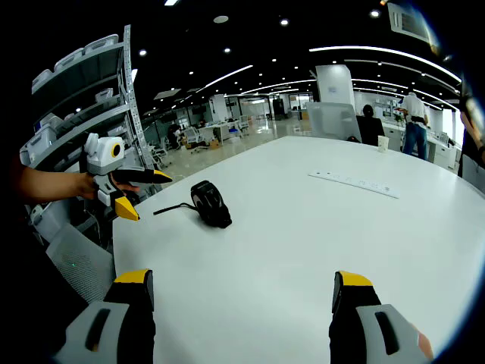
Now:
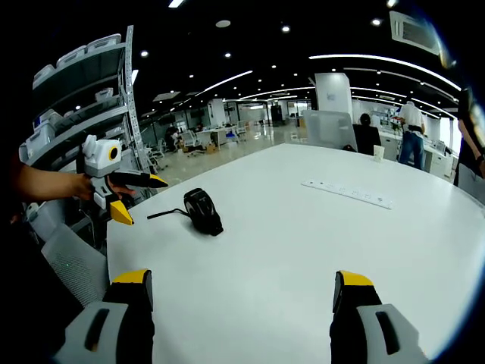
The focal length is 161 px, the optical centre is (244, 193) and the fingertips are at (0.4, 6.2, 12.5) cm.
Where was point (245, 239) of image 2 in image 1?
[254, 230]
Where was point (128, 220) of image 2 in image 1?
[134, 215]
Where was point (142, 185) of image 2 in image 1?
[146, 181]
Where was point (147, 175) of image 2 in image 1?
[151, 171]
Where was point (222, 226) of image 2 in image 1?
[230, 218]
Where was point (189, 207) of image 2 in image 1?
[197, 200]
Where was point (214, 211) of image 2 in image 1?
[222, 203]
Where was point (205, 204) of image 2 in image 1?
[213, 196]
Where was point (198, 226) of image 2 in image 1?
[206, 219]
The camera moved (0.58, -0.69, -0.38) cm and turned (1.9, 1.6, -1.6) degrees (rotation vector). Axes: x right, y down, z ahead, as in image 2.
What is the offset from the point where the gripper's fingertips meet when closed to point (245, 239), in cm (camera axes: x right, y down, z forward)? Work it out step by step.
Same point in image 1: (254, 230)
Lens distortion: small
With the camera's turn undone = (254, 230) rotated by (-1.9, -1.6, 1.6) degrees = (248, 236)
Parallax in x = 248 - 245 = 3 px, too small to triangulate
Estimated depth ≈ 30.6 cm
Right of the camera ≈ 0.3 cm
Down from the camera ≈ 8.9 cm
From the fingertips = (right, down, depth) - fingertips = (0.3, 8.9, 30.6) - (0.4, 6.2, 12.5) = (-0.1, 2.7, 18.1) cm
Between the fingers? no
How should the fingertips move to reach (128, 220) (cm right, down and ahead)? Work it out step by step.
Same point in image 1: (134, 215)
Lens distortion: too large to triangulate
Estimated depth ≈ 18.7 cm
Right of the camera ≈ -16.8 cm
Down from the camera ≈ 3.9 cm
From the fingertips = (right, down, depth) - fingertips = (-16.8, 3.9, 18.7) - (0.4, 6.2, 12.5) = (-17.2, -2.3, 6.2) cm
Between the fingers? no
